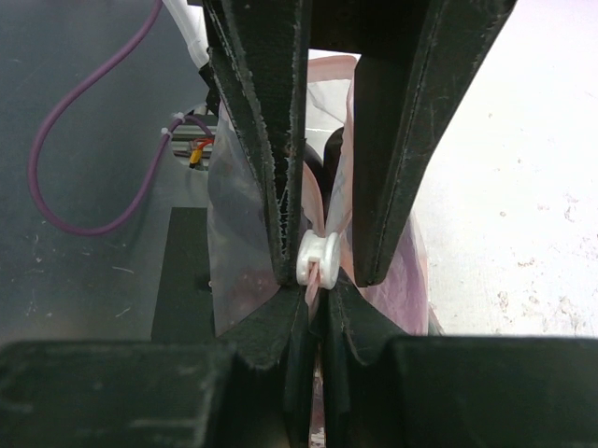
**Question:** Report the depth value at the point at x=347, y=45.
**Answer:** 131 millimetres, roughly.

**Question:** I'd like the distance from the camera to the point at x=169, y=259.
**Answer:** The camera is 444 millimetres from the point at x=169, y=259.

**Question:** Which is nearer to the camera, would you say: the point at x=200, y=29 or the point at x=8, y=121?
**Answer:** The point at x=200, y=29, it seems.

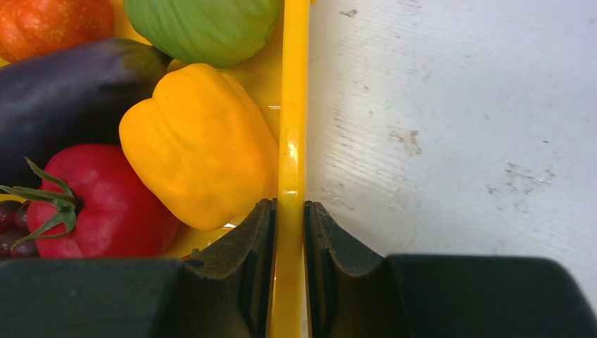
**Question:** Report the depth value at the point at x=500, y=222.
**Answer:** 181 millimetres, roughly.

**Question:** I'd like the distance from the camera to the point at x=356, y=105.
**Answer:** The camera is 202 millimetres from the point at x=356, y=105.

**Question:** Which is nearer to the camera, would you say: the point at x=280, y=182 or the point at x=510, y=227?
**Answer:** The point at x=280, y=182, it seems.

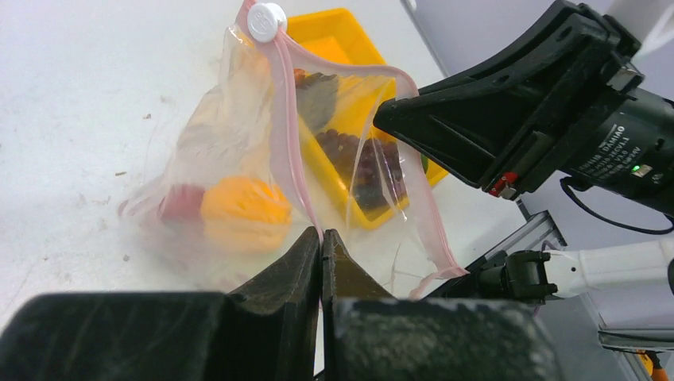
**Question:** Report the depth value at the point at x=241, y=277.
**Answer:** 403 millimetres, roughly.

**Question:** I'd like the distance from the camera to the point at x=317, y=28.
**Answer:** The camera is 638 millimetres from the point at x=317, y=28.

**Question:** Which is nearer to the camera, would you say: the point at x=559, y=26 or the point at x=397, y=58?
**Answer:** The point at x=559, y=26, it seems.

